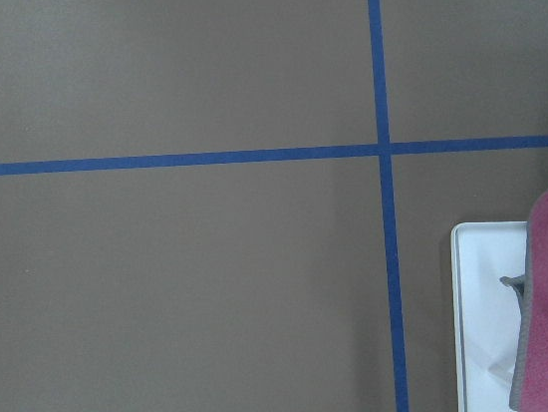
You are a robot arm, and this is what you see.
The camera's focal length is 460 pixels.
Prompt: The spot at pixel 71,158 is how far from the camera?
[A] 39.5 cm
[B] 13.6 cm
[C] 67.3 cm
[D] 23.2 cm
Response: [A] 39.5 cm

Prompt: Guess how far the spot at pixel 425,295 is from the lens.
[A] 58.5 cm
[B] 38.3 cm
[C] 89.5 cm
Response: [B] 38.3 cm

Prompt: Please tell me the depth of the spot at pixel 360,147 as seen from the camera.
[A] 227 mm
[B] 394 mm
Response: [B] 394 mm

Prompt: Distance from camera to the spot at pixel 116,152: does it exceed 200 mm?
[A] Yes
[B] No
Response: [A] Yes

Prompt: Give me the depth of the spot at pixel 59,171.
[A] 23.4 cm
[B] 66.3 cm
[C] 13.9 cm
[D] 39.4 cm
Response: [D] 39.4 cm

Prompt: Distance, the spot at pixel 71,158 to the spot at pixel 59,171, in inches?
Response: 0.6 in

